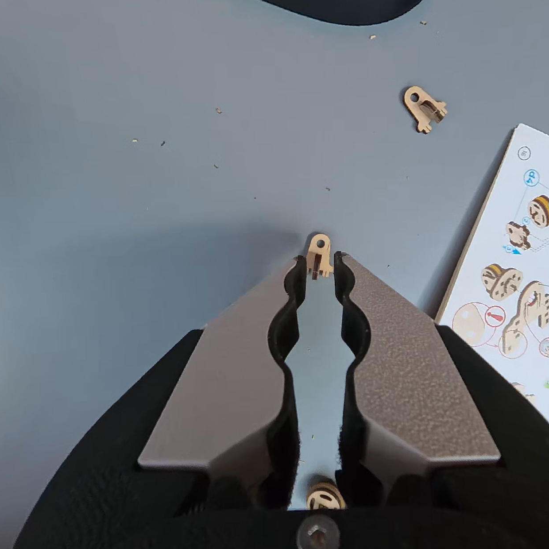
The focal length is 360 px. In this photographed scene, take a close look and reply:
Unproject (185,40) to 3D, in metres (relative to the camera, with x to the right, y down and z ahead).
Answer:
(-0.037, -0.104, 0.172)

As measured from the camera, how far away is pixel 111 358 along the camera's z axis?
19.6 cm

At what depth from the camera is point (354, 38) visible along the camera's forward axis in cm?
16.2

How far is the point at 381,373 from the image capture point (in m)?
0.078

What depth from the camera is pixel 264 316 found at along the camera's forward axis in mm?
100

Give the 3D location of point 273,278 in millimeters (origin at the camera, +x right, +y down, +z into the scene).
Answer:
(1, 1, 119)

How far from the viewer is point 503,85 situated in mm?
156

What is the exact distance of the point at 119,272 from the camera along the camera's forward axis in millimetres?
190

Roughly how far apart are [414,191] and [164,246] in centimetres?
12.5

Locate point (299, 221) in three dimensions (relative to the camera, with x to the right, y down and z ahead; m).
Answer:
(0.014, -0.026, 0.176)

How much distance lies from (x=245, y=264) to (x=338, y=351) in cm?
6.5

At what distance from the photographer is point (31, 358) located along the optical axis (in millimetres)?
201

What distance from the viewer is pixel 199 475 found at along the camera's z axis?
0.209 ft

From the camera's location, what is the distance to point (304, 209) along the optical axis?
0.175 m

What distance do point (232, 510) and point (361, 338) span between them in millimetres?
52

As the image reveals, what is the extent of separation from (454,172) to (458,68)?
4.6cm
